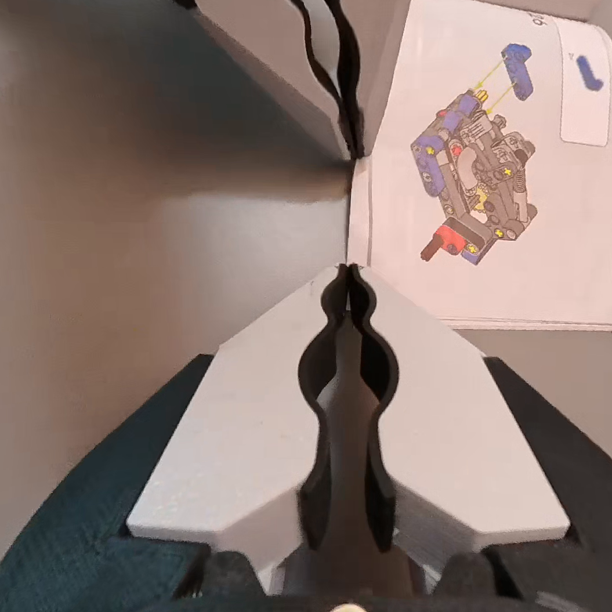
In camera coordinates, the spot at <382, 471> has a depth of seven centimetres.
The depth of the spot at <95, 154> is sixteen centimetres.
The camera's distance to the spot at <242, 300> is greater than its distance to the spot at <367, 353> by four centimetres.
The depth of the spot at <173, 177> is sixteen centimetres.
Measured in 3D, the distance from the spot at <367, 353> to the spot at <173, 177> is nine centimetres.
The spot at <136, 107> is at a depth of sixteen centimetres.
